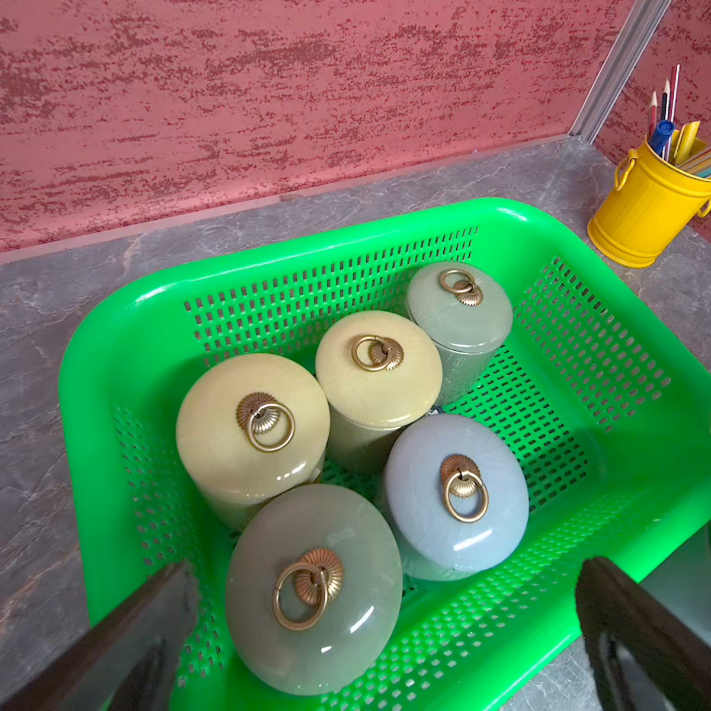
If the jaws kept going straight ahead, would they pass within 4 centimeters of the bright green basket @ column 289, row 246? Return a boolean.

false

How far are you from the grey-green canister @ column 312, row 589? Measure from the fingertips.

9.4 centimeters

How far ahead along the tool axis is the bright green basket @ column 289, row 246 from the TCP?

22.0 centimeters

